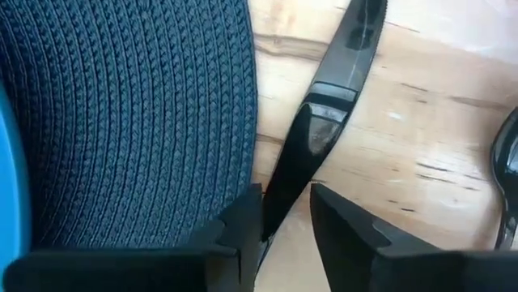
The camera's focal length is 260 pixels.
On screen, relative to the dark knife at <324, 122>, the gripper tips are lower.
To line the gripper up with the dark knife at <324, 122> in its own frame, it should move 0.7 in to the right and 1.1 in up.
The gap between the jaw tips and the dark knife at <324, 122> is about 1.3 in.
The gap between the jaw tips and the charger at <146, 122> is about 2.7 in.
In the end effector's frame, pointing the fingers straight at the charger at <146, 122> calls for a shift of 2.4 in to the left and 1.0 in up.
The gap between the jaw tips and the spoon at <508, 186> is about 3.6 in.
